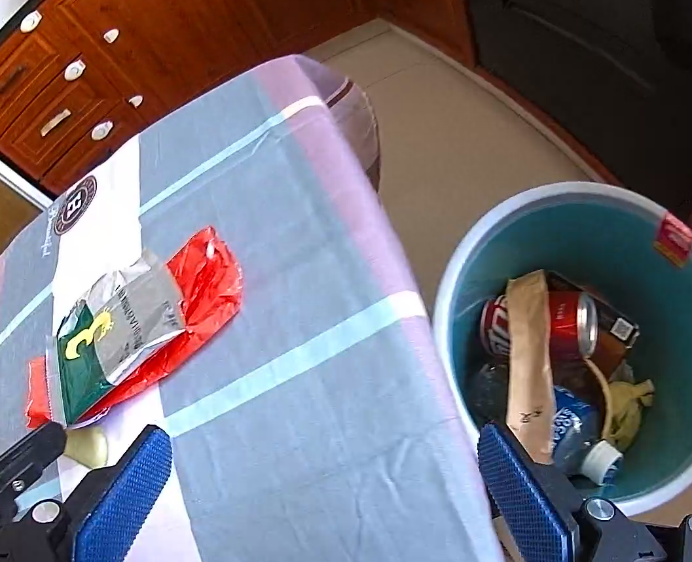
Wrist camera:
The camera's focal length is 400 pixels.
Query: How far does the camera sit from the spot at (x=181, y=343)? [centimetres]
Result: 23.4
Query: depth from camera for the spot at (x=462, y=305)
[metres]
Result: 0.294
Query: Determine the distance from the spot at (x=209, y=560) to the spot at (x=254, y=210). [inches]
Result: 9.1
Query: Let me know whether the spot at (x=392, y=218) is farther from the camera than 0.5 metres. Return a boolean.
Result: true
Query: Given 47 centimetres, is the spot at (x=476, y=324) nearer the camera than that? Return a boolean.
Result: true
